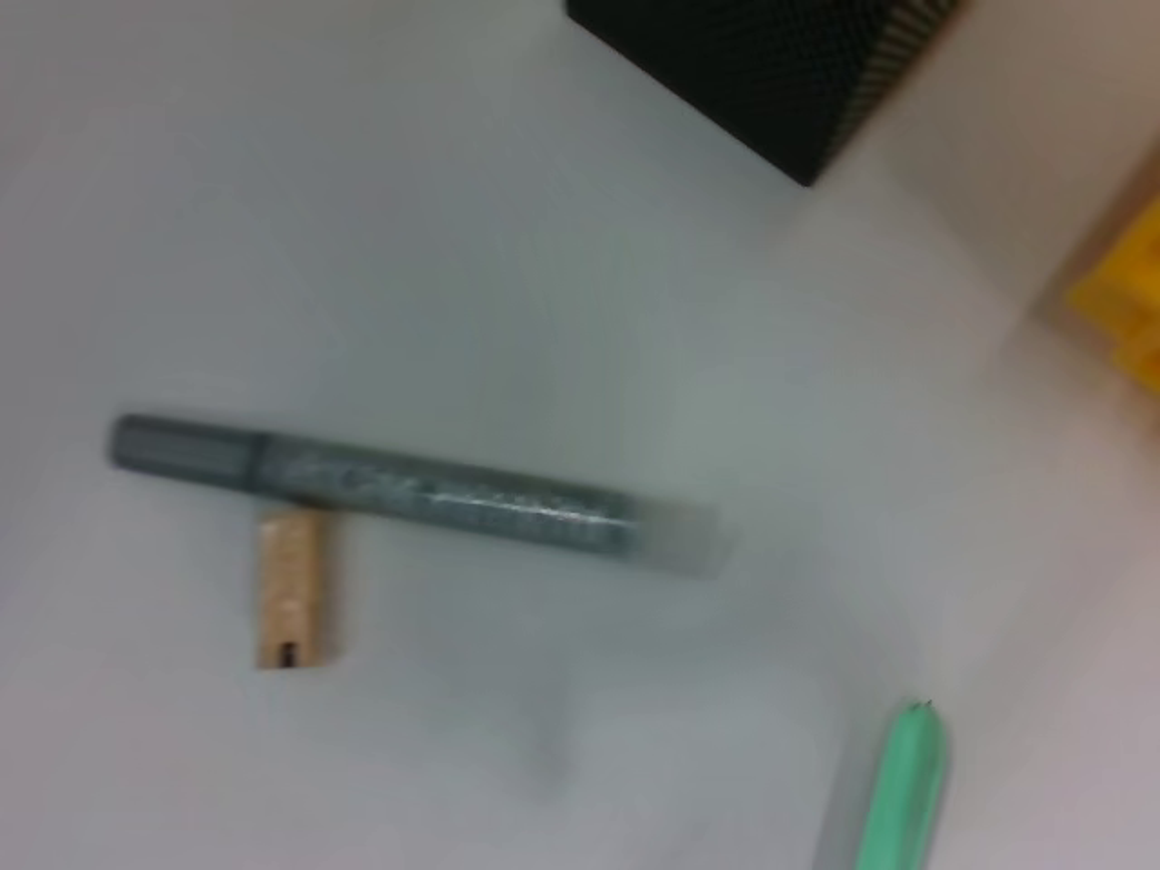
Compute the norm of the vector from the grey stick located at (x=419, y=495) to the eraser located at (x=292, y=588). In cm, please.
Approx. 3 cm
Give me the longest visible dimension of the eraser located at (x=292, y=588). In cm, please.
Approx. 3 cm
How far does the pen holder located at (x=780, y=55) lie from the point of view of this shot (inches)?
Approx. 8 in
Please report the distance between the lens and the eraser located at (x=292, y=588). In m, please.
Approx. 0.22 m
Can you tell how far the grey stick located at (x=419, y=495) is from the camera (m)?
Approx. 0.23 m
